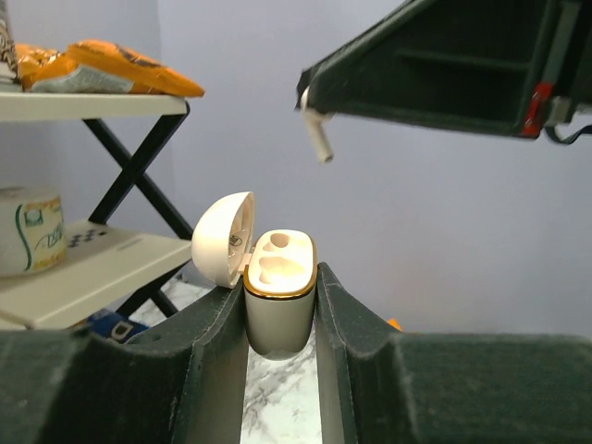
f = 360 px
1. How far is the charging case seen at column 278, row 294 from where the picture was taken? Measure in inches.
That's 4.1 in.
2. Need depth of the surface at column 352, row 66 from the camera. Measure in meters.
Somewhere near 0.131 m.
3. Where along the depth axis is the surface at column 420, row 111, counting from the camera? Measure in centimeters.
Close to 13.9 cm.
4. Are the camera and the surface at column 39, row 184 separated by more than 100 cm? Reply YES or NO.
NO
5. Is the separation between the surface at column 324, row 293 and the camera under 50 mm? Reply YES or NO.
NO
